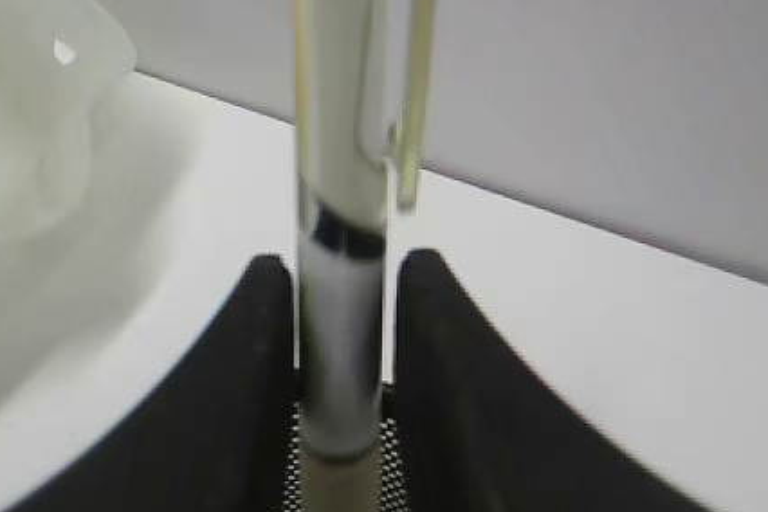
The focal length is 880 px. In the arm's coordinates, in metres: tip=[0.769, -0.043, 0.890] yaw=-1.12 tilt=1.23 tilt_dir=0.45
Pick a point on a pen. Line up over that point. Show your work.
Pen: at (347, 193)
Spot straight below the gripper: (348, 325)
Offset right in the image ≈ -0.001 m
Offset up in the image ≈ 0.000 m
Image right, in the arm's axes = (cos(yaw), sin(yaw)) = (cos(-1.12), sin(-1.12)) = (0.436, -0.900)
Image up, in the arm's axes = (-sin(yaw), cos(yaw)) = (0.900, 0.436)
Move = offset right × image right + offset up × image up = -0.001 × (0.436, -0.900) + 0.000 × (0.900, 0.436) = (0.000, 0.001) m
New position = tip + move = (0.769, -0.043) + (0.000, 0.001) = (0.769, -0.042) m
Distance to move = √(0.000² + 0.001²) = 0.001 m
Lined up before moving (within 0.02 m)? 0.001 < 0.02, so yes
